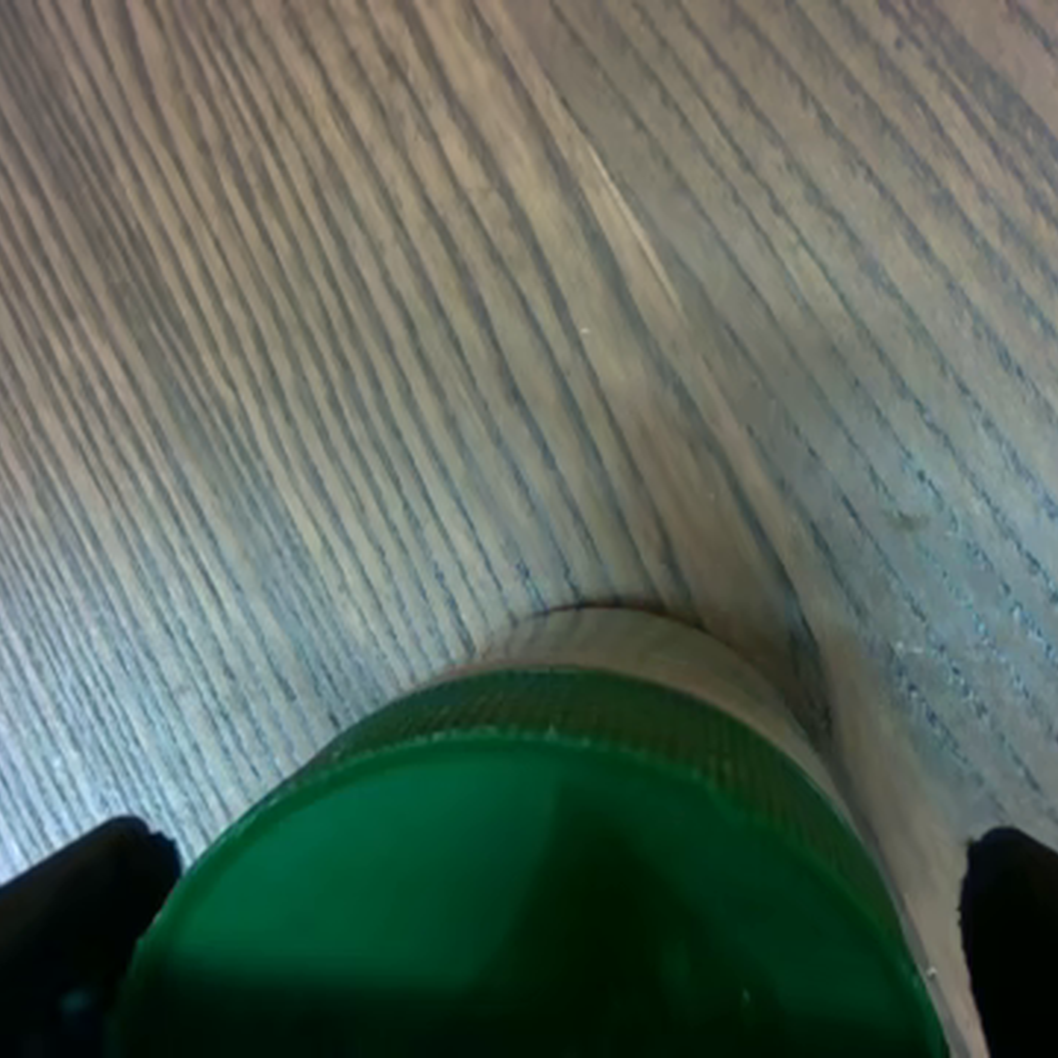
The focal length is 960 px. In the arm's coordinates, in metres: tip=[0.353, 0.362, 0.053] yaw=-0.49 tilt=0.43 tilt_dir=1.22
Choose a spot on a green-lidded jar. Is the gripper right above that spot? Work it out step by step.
Green-lidded jar: at (553, 871)
Where the gripper would land: (586, 875)
Offset right in the picture ≈ -0.001 m
Offset up in the picture ≈ 0.010 m
Picture right, in the arm's axes = (cos(yaw), sin(yaw)) = (cos(-0.49), sin(-0.49)) = (0.882, -0.471)
Picture up, in the arm's axes = (-sin(yaw), cos(yaw)) = (0.471, 0.882)
Move = offset right × picture right + offset up × picture up = -0.001 × (0.882, -0.471) + 0.010 × (0.471, 0.882) = (0.004, 0.009) m
Goal = tip + move = (0.353, 0.362) + (0.004, 0.009) = (0.357, 0.371) m
Length of the move = √(0.004² + 0.009²) = 0.010 m
Lined up (within 0.02 m)? 0.010 < 0.02, so yes
